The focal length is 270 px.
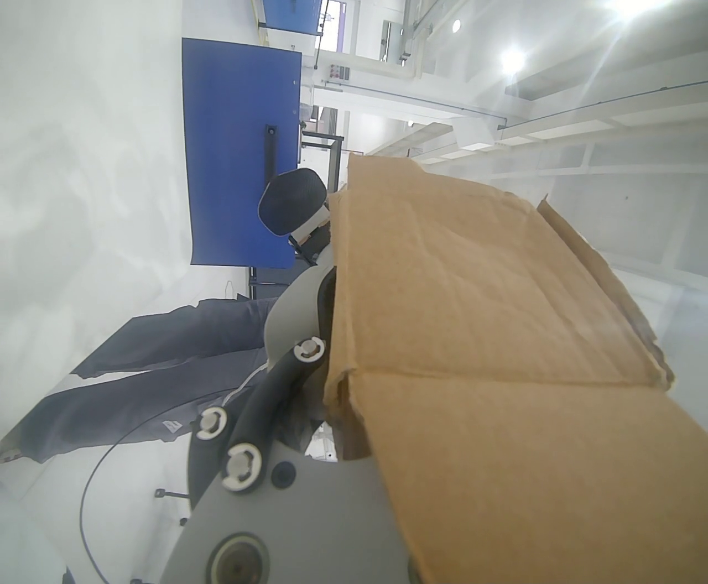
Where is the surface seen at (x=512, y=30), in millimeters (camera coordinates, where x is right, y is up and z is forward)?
(2637, 4095, 3753)

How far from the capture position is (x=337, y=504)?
0.052 meters

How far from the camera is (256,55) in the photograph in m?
0.445

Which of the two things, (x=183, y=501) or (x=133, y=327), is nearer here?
(x=133, y=327)

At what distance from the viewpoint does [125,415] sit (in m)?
0.636

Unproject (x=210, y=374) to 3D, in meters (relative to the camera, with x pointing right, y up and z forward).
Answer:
(-0.350, -0.216, 0.685)

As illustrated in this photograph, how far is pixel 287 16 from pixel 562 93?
432.1 centimetres

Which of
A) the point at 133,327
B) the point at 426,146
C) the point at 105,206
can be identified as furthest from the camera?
the point at 426,146

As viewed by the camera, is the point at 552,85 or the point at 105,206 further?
the point at 552,85

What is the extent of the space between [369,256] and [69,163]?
0.835ft

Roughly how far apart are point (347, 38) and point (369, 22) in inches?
19.68

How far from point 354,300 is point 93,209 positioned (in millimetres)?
270

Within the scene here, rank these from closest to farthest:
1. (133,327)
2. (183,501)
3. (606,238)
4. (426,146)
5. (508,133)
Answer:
(133,327), (183,501), (606,238), (508,133), (426,146)

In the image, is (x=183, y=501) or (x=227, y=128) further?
(x=183, y=501)

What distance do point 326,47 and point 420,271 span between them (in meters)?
6.459

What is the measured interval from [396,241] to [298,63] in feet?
1.819

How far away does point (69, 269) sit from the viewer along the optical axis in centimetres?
19.3

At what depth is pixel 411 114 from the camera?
4747mm

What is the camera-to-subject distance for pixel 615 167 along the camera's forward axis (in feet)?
11.589

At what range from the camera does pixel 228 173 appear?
1.610ft

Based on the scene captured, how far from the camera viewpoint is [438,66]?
16.054ft

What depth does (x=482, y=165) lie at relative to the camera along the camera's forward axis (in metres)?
5.070

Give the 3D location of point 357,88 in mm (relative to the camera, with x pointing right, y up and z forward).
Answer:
(235, 3516, 4456)
